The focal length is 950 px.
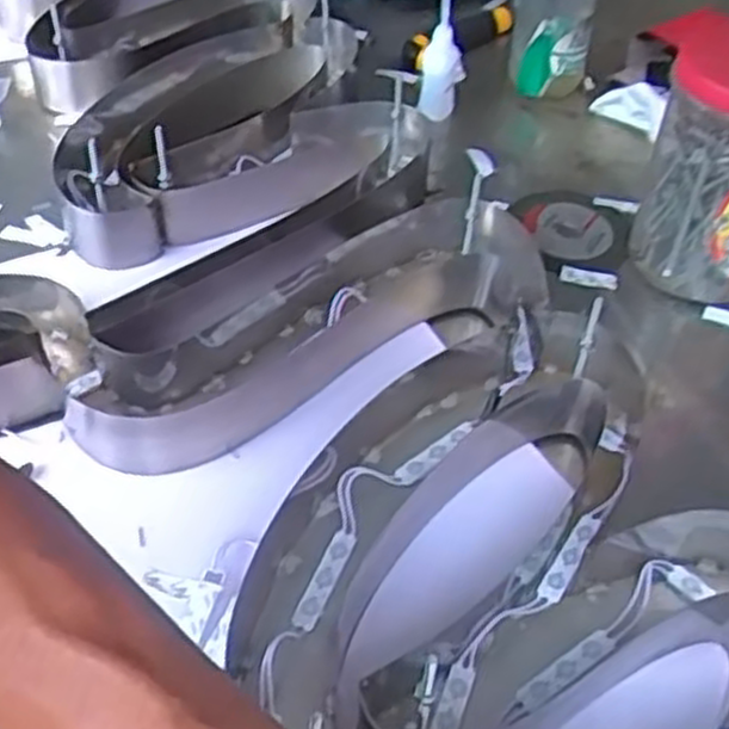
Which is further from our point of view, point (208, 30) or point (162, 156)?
point (208, 30)

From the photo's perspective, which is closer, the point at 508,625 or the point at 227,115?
the point at 508,625

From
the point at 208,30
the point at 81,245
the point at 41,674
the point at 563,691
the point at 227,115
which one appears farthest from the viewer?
the point at 208,30

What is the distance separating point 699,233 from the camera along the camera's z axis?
2.079 feet

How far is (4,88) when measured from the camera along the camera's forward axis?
85.6cm

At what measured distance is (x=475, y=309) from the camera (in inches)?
25.82

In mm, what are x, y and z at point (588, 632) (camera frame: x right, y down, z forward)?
(114, 136, 492)

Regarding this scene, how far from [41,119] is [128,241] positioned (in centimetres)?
23.2

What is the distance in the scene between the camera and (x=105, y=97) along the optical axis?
84.0 cm

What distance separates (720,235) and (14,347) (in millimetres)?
451

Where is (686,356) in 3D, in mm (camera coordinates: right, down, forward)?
(221, -6, 651)

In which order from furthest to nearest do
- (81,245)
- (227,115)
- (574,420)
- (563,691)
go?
(227,115) → (81,245) → (574,420) → (563,691)

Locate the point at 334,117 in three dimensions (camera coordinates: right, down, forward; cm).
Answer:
(-2.4, -20.2, 76.4)

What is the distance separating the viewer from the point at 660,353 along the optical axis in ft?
2.142

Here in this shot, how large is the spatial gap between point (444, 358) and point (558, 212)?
0.201 metres

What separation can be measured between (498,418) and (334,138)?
0.311 metres

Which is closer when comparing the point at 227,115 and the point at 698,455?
the point at 698,455

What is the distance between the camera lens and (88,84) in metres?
0.832

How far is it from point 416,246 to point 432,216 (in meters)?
0.025

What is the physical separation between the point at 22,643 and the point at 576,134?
673 millimetres

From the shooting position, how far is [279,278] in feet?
2.148

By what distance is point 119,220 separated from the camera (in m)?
0.655

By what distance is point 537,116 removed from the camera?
32.94 inches
